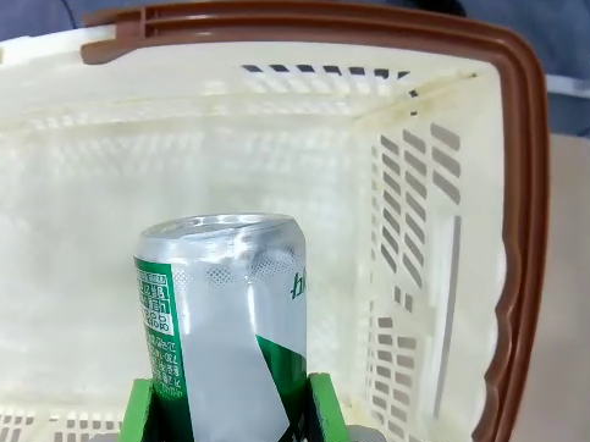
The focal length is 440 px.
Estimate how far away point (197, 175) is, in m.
0.32
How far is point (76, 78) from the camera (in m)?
0.16
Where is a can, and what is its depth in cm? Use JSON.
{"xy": [222, 276], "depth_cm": 11.3}
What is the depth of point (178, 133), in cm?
31.4
